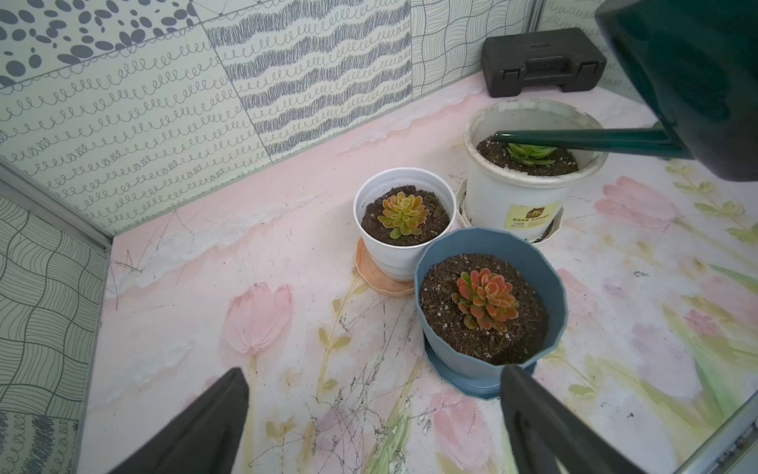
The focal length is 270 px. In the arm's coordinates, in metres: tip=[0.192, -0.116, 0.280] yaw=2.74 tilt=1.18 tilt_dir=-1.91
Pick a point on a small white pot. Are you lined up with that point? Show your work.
Small white pot: at (404, 251)
Where the gripper would land if it went straight down: (413, 441)
Gap right in the picture ≈ 0.012 m, ignoring height (the point only appears left of the landing spot because of the viewpoint)
Gap up in the picture ≈ 0.156 m
Picture right, in the arm's axes = (cos(yaw), sin(yaw)) = (cos(2.74), sin(2.74)) = (-0.920, 0.391)
Picture up, in the arm's axes = (-sin(yaw), cos(yaw)) = (-0.391, -0.920)
Move = gap right · picture right + gap up · picture up = 0.012 · (-0.920, 0.391) + 0.156 · (-0.391, -0.920) = (-0.072, -0.139) m
Goal = tip + move = (0.192, -0.116) + (-0.072, -0.139) = (0.120, -0.255) m
Distance to move = √((-0.072)² + (-0.139)²) = 0.157 m
Lined up (within 0.02 m)? 0.157 ≥ 0.02, so no
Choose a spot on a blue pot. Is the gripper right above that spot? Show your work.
Blue pot: at (492, 245)
Where the gripper would land if it went straight down: (413, 441)
Gap right in the picture ≈ 0.111 m
Gap up in the picture ≈ 0.159 m
Picture right, in the arm's axes = (cos(yaw), sin(yaw)) = (cos(2.74), sin(2.74)) = (-0.920, 0.391)
Picture up, in the arm's axes = (-sin(yaw), cos(yaw)) = (-0.391, -0.920)
Move = gap right · picture right + gap up · picture up = 0.111 · (-0.920, 0.391) + 0.159 · (-0.391, -0.920) = (-0.164, -0.103) m
Goal = tip + move = (0.192, -0.116) + (-0.164, -0.103) = (0.028, -0.219) m
Distance to move = √((-0.164)² + (-0.103)²) = 0.194 m
Lined up (within 0.02 m)? 0.194 ≥ 0.02, so no
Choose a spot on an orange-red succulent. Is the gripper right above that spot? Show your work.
Orange-red succulent: at (483, 299)
Where the gripper would land if it went straight down: (413, 441)
Gap right in the picture ≈ 0.085 m
Gap up in the picture ≈ 0.097 m
Picture right, in the arm's axes = (cos(yaw), sin(yaw)) = (cos(2.74), sin(2.74)) = (-0.920, 0.391)
Picture up, in the arm's axes = (-sin(yaw), cos(yaw)) = (-0.391, -0.920)
Move = gap right · picture right + gap up · picture up = 0.085 · (-0.920, 0.391) + 0.097 · (-0.391, -0.920) = (-0.116, -0.056) m
Goal = tip + move = (0.192, -0.116) + (-0.116, -0.056) = (0.076, -0.172) m
Distance to move = √((-0.116)² + (-0.056)²) = 0.129 m
Lined up (within 0.02 m)? 0.129 ≥ 0.02, so no
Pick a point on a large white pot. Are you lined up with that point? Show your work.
Large white pot: at (512, 197)
Where the gripper would land if it went straight down: (413, 441)
Gap right in the picture ≈ 0.154 m
Gap up in the picture ≈ 0.224 m
Picture right, in the arm's axes = (cos(yaw), sin(yaw)) = (cos(2.74), sin(2.74)) = (-0.920, 0.391)
Picture up, in the arm's axes = (-sin(yaw), cos(yaw)) = (-0.391, -0.920)
Move = gap right · picture right + gap up · picture up = 0.154 · (-0.920, 0.391) + 0.224 · (-0.391, -0.920) = (-0.229, -0.146) m
Goal = tip + move = (0.192, -0.116) + (-0.229, -0.146) = (-0.037, -0.262) m
Distance to move = √((-0.229)² + (-0.146)²) = 0.272 m
Lined up (within 0.02 m)? 0.272 ≥ 0.02, so no
